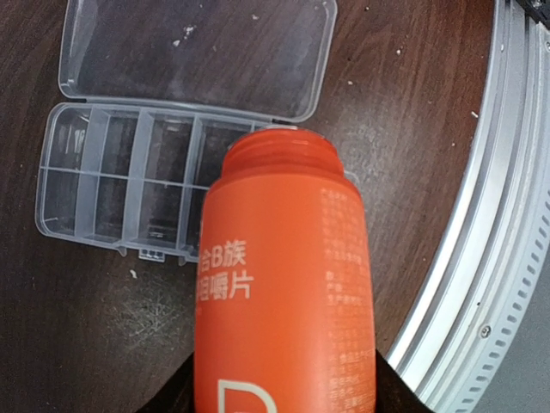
Q1. From this vantage point, how far off is point (56, 54)?
A1. Around 4.5 inches.

Q2. How much more distant from the viewpoint is the metal rail at (481, 258) than point (367, 361)?
A2. Around 4.1 inches.

Q3. depth from camera for the orange bottle at (284, 284)
A3. Around 2.3 inches.

Q4. What's the range from the camera to point (123, 83)?
A4. Around 4.8 inches.

Q5. what depth is point (439, 117) at
A5. Around 6.0 inches.

Q6. Let me know the depth of point (526, 179).
A6. Around 6.6 inches.

Q7. how far apart point (87, 247) and the orange bottle at (284, 284)
A7. Around 4.8 inches.

Q8. What depth does the camera see point (147, 99) at?
A8. Around 4.6 inches.

